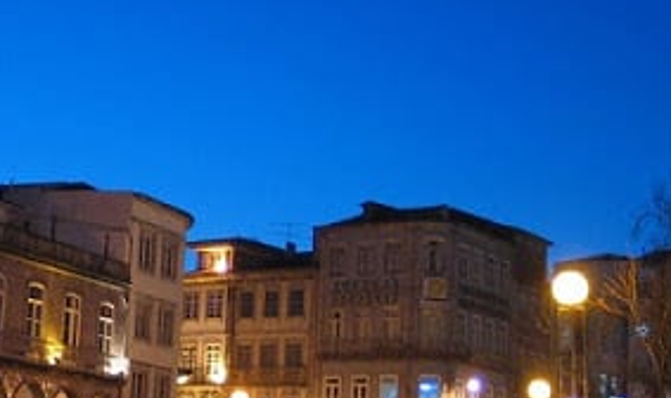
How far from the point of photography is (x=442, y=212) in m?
79.1

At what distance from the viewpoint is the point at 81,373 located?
5895cm

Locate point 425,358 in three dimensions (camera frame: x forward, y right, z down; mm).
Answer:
(77881, 4529, 8096)

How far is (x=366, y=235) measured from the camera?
79.9 m

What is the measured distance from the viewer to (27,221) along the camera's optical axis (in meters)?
61.3

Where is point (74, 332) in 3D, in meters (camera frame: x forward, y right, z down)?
(59.49, -10.25, 5.27)

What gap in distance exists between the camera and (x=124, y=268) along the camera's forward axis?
206 ft

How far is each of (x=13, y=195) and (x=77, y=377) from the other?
13747mm

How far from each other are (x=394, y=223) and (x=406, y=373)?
768 cm

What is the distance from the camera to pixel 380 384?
78.7 meters

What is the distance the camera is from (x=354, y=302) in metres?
80.0

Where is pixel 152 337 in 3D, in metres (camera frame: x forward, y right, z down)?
(66.44, -7.97, 6.07)

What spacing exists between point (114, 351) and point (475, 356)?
24331mm

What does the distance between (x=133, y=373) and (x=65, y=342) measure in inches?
272

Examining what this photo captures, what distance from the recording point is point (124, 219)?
6507 cm

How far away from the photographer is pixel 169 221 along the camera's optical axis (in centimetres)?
6863
